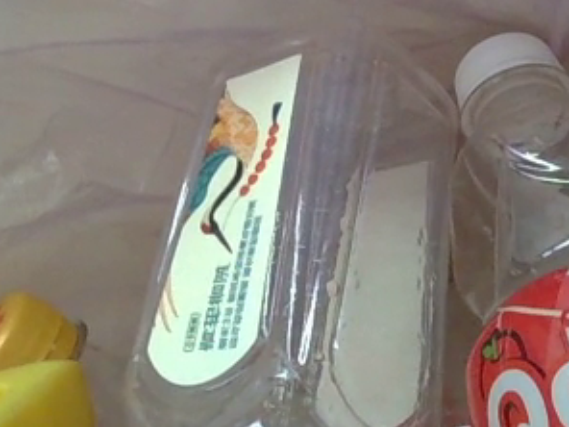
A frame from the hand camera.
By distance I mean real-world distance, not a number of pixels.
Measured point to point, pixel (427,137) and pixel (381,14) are 0.037 meters apart.
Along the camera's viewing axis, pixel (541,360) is 0.124 meters out.
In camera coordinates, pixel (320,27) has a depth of 0.202 meters.
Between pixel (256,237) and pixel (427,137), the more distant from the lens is pixel (427,137).
